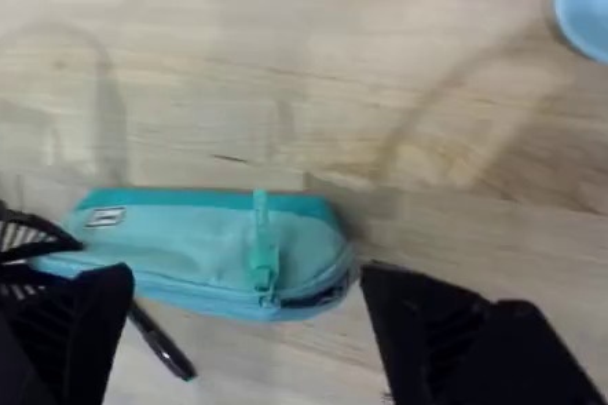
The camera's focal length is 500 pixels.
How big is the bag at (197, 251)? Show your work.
True size ≈ 18.5 cm
Edge pixels: (84, 243), (353, 262)
Size in the image = √((353 - 84)² + (262 - 243)²) = 270 px
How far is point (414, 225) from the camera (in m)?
0.33
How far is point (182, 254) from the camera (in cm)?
32.1
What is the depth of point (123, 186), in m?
0.42
